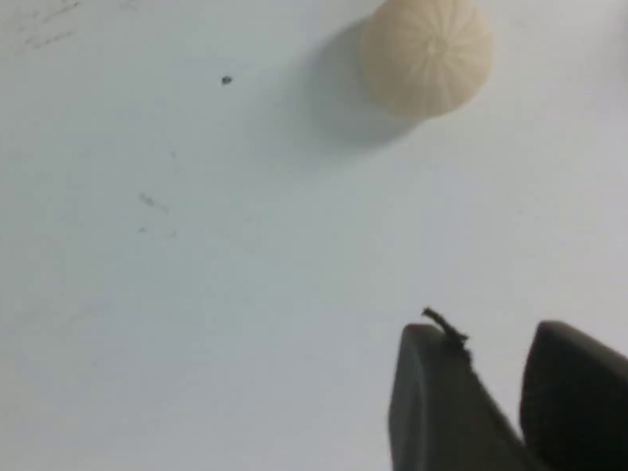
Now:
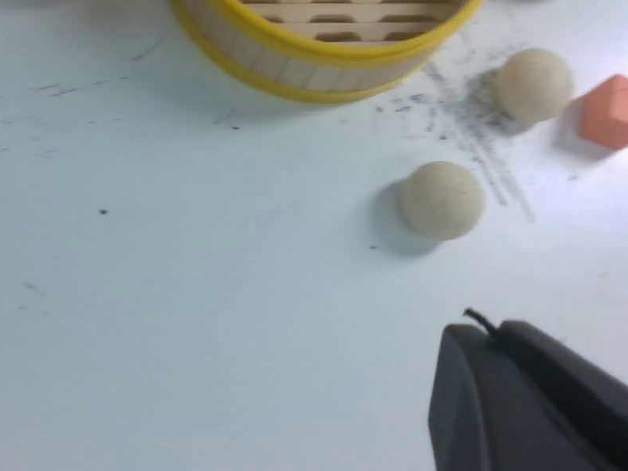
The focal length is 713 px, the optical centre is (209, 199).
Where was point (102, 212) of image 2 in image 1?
[226, 75]
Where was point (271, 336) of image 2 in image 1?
[491, 220]
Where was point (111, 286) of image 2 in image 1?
[255, 179]
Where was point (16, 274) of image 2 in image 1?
[126, 181]
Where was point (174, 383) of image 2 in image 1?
[358, 299]
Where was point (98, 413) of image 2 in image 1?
[263, 347]
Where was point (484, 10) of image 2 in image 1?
out of view
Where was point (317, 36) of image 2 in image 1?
out of view
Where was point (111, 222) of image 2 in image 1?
[241, 89]
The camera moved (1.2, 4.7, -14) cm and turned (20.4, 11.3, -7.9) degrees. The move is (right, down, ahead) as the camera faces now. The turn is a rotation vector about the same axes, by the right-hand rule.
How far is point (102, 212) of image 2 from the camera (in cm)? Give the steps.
Same point in image 1: (226, 75)
Lens distortion: small
With the camera's turn undone = (226, 75) rotated by (-20.4, -11.3, 7.9) degrees = (82, 325)
Disparity in y = 325 − 212 = 113 px
Pixels from centre = 325 − 199 = 126 px
Depth = (focal length × move down − pixels from centre × move ahead) / disparity = (713 × 4.7 − 126 × (-14)) / 113 = (3351.1 − (-1764)) / 113 = 5115.1 / 113 = 45.3 cm
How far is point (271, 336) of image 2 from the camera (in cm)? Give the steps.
Same point in image 1: (491, 220)
Lens distortion: small
With the camera's turn undone = (491, 220) rotated by (-20.4, -11.3, 7.9) degrees = (330, 511)
Disparity in y = 511 − 336 = 175 px
Pixels from centre = 511 − 199 = 312 px
Depth = (focal length × move down − pixels from centre × move ahead) / disparity = (713 × 4.7 − 312 × (-14)) / 175 = (3351.1 − (-4368)) / 175 = 7719.1 / 175 = 44.1 cm
